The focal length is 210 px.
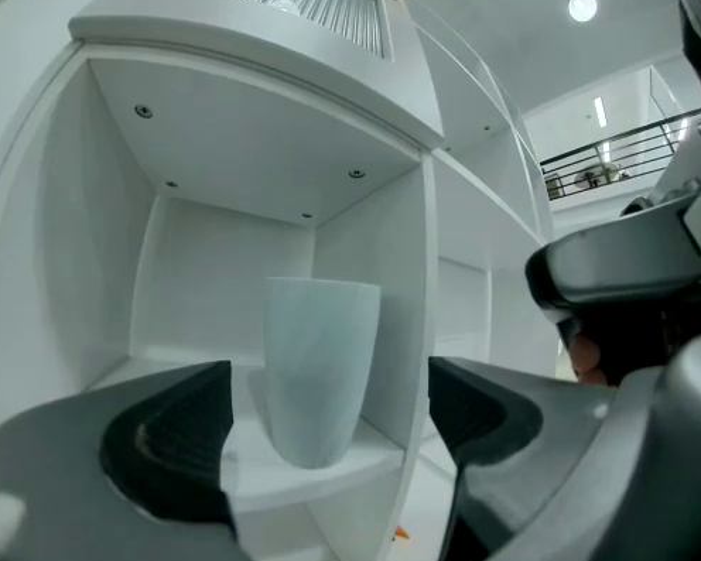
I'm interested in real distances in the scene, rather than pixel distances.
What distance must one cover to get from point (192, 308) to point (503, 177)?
2.201 ft

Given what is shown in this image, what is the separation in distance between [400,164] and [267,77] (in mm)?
117

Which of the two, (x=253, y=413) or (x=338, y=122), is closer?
(x=338, y=122)

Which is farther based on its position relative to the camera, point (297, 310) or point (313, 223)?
point (313, 223)

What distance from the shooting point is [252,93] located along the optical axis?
89mm

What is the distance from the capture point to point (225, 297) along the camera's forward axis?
27.2 centimetres

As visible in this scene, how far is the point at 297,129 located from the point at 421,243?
122 mm

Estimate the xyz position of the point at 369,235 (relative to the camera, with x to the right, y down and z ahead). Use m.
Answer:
(0.020, -0.045, 0.211)

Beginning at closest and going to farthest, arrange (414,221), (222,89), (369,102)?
(222,89), (369,102), (414,221)

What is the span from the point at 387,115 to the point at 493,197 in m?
0.188

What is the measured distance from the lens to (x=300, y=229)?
0.333 metres

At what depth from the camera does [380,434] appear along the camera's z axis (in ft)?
0.519

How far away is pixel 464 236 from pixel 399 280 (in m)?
0.279

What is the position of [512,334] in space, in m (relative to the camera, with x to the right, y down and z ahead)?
(0.557, 0.195, 0.651)

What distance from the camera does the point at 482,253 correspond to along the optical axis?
0.485m

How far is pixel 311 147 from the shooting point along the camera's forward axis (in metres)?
0.142

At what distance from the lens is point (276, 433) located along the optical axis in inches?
5.00

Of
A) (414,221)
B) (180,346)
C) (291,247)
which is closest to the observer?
(414,221)

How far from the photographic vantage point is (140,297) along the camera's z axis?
0.670 feet

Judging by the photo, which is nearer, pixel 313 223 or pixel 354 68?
pixel 354 68

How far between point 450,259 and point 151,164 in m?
0.637

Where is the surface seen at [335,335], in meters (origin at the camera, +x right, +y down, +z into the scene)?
(-0.008, 0.029, 0.111)

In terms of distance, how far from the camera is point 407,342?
0.512 feet
